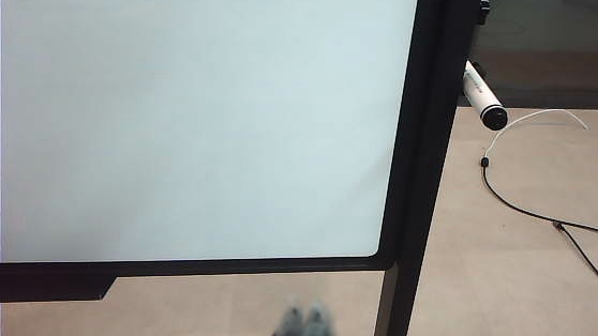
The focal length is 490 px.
Query: If the robot turned its wrist camera as little as possible so that the whiteboard @ (203, 55) ended up dead centre, would it turn left or right?
Result: left
Query: To centre the whiteboard @ (203, 55) in the next shot, should the wrist yaw left or right?
Result: left
